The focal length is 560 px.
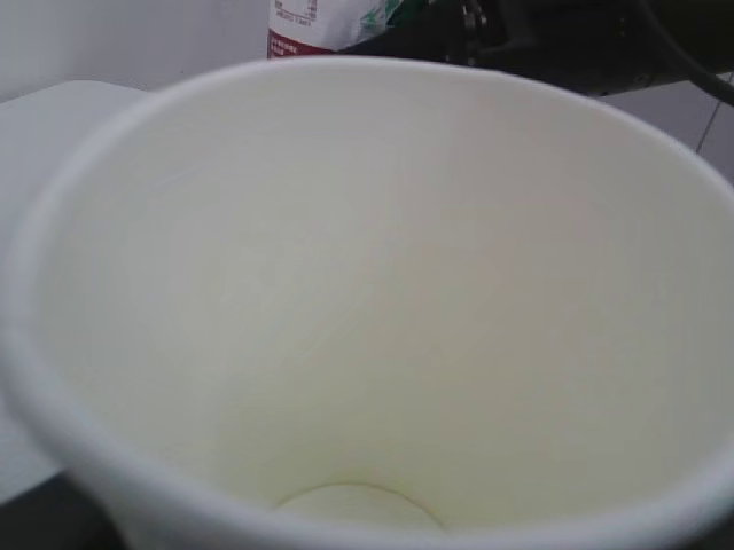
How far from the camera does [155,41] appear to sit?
0.69m

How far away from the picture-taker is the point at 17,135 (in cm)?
44.9

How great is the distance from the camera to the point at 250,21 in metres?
0.80

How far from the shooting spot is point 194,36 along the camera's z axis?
737 millimetres

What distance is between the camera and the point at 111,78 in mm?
655

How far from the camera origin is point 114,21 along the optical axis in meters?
0.64

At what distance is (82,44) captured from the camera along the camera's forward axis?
613mm

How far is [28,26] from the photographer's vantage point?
55.6cm

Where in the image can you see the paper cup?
(367,288)
